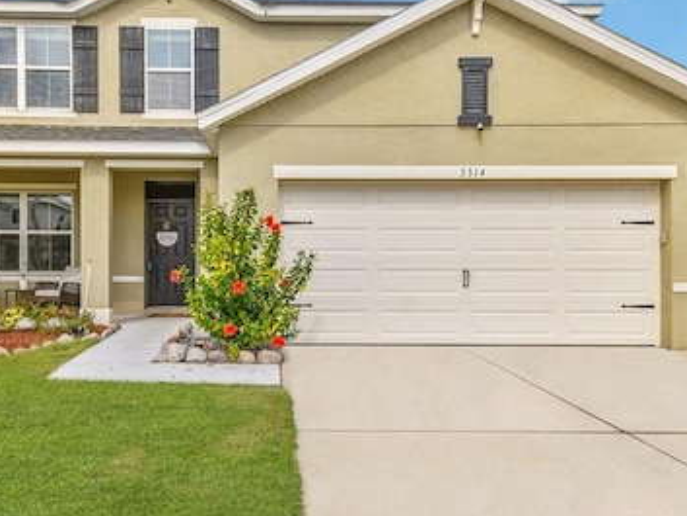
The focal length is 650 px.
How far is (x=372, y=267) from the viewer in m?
9.83

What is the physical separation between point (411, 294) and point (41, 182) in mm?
7924

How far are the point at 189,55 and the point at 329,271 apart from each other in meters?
6.18

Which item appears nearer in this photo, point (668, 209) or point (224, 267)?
point (224, 267)

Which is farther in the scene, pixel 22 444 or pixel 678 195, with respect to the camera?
pixel 678 195

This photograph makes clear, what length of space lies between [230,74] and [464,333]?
7096 mm

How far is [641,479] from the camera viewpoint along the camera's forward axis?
464 centimetres

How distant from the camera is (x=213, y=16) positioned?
13115 mm

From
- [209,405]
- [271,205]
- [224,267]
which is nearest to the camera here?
[209,405]

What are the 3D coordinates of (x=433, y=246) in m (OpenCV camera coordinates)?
(1.31, -0.17, 9.93)

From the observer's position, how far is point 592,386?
7.50 m

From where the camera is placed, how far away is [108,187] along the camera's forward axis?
11.1m

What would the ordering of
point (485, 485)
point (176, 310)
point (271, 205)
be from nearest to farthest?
point (485, 485)
point (271, 205)
point (176, 310)

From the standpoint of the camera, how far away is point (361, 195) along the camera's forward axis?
9.84m

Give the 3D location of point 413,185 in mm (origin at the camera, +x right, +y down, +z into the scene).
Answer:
(1015, -1079, 9889)

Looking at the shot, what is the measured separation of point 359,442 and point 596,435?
6.65 feet

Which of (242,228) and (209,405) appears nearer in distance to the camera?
(209,405)

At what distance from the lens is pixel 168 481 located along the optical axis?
3994 mm

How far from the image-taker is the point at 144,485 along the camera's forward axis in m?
3.92

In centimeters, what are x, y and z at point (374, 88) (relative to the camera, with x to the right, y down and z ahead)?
(43, -249, 964)

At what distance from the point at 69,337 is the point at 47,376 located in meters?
2.75

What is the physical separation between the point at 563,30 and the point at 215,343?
21.9 feet

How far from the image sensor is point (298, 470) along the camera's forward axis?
4420mm
